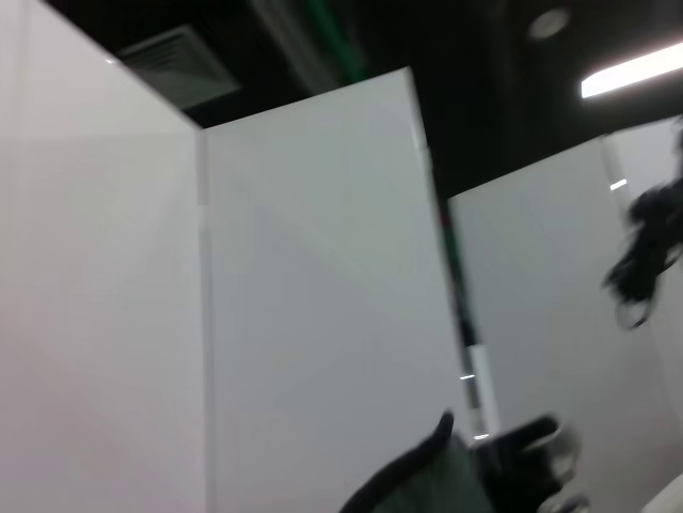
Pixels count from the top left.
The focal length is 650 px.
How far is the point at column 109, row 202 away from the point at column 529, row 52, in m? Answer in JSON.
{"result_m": 3.209}
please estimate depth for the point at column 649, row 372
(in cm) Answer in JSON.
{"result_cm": 136.1}
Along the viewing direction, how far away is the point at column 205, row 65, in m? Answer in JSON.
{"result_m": 2.974}
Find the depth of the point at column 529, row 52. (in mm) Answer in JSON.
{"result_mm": 3585}
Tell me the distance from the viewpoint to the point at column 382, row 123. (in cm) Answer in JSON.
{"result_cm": 109.7}
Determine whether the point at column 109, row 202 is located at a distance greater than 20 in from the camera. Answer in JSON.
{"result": true}
